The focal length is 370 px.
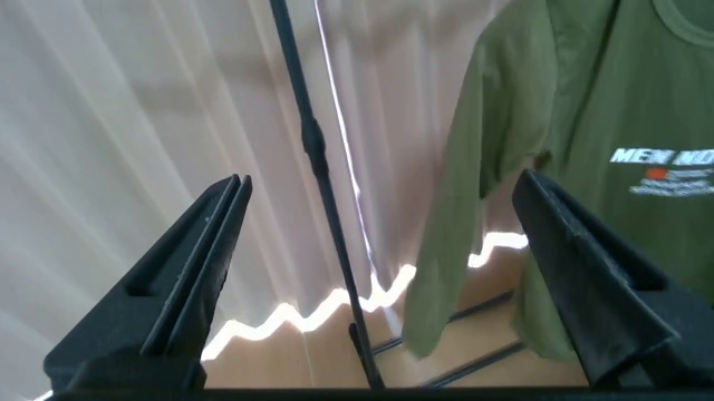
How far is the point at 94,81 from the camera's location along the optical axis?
2.261 ft

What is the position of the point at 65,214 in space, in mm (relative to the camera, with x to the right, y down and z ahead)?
(-647, 28, 824)

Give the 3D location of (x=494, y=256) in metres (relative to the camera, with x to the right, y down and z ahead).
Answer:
(0.523, 0.202, 1.353)

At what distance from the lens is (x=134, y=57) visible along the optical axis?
2.221 feet

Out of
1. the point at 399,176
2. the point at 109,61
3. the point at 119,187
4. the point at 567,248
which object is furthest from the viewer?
the point at 399,176

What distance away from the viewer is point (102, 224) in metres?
0.864

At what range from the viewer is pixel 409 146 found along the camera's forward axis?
0.974 m

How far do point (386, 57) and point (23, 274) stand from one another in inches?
39.54

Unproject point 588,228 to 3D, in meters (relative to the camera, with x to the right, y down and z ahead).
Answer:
(0.068, 0.008, 0.105)

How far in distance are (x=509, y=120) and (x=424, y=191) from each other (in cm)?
70.9

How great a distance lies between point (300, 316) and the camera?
1294 millimetres

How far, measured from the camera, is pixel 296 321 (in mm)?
1295

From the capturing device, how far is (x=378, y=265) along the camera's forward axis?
1.215 m

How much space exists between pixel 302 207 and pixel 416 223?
366mm

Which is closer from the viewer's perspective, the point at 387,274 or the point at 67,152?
the point at 67,152

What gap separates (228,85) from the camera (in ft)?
2.500

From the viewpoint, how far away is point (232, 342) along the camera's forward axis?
1273 millimetres

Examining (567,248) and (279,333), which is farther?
(279,333)

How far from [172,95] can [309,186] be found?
0.405m

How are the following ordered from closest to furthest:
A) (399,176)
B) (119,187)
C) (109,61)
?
(109,61), (119,187), (399,176)

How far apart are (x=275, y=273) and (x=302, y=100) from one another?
78.2 cm

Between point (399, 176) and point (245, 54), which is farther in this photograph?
point (399, 176)

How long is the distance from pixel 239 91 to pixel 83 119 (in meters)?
0.310
